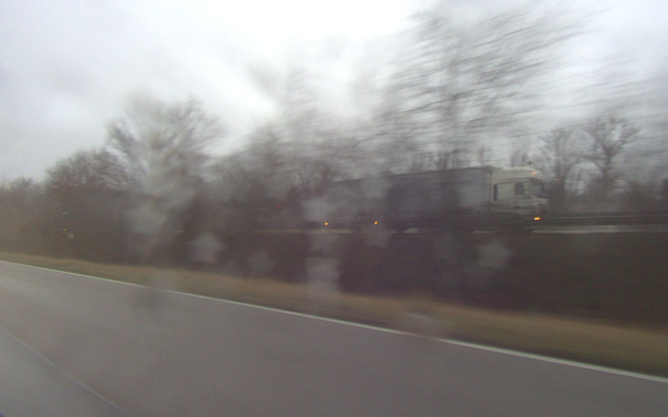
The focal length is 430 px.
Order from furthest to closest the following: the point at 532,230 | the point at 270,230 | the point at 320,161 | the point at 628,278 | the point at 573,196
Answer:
1. the point at 320,161
2. the point at 270,230
3. the point at 573,196
4. the point at 532,230
5. the point at 628,278

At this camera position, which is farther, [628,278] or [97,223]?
[97,223]

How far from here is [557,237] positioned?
9847 millimetres

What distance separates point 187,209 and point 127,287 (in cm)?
1022

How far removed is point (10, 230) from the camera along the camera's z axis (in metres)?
43.4

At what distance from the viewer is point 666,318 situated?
7.40 m

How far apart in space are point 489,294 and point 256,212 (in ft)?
28.4

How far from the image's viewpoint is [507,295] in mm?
9687

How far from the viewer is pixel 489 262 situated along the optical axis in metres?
10.2

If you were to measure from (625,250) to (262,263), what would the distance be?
418 inches

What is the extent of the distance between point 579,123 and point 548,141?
2.25 m

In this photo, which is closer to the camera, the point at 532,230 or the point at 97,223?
the point at 532,230

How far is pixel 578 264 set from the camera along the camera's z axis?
898 cm

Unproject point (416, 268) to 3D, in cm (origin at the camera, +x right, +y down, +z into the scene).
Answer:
(221, 155, 1125)

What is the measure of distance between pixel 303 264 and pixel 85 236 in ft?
68.4

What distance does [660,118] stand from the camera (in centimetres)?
1009

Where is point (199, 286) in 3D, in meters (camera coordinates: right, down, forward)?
(-3.64, 2.05, 11.63)

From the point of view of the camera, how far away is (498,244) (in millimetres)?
10145

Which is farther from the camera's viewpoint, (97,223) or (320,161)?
(97,223)

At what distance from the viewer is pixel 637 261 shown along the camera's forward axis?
8.32 m

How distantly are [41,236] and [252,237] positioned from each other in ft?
106

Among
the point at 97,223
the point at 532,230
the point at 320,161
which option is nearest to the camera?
the point at 532,230

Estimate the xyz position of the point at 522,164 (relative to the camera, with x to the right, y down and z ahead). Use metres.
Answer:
(4.66, -1.05, 10.40)
